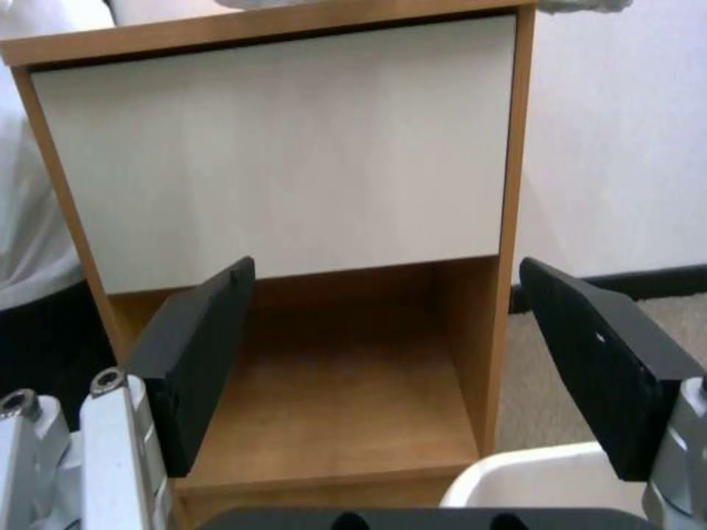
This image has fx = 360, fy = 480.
Prompt: Pixel (141,98) — depth?
a) 57.2 cm b) 39.0 cm c) 26.6 cm d) 18.1 cm
Response: c

Prompt: As seen in the photo, which lies farther from the camera: pixel (29,182) or pixel (253,427)?
a) pixel (253,427) b) pixel (29,182)
Response: a

Prompt: is pixel (657,68) more distant from the lens than pixel (34,298)
a) Yes b) No
Response: a

Prompt: distance camera pixel (63,59)
a) 35.6 cm b) 50.7 cm c) 24.9 cm d) 17.5 cm
Response: c

Prompt: How far from the camera would you say pixel (252,354) is?
a) 61.0 cm b) 34.5 cm
Response: a

Prompt: Say how far pixel (252,354) is from pixel (29,182).
a) 64.9 cm b) 36.0 cm c) 20.0 cm d) 11.1 cm
Response: b

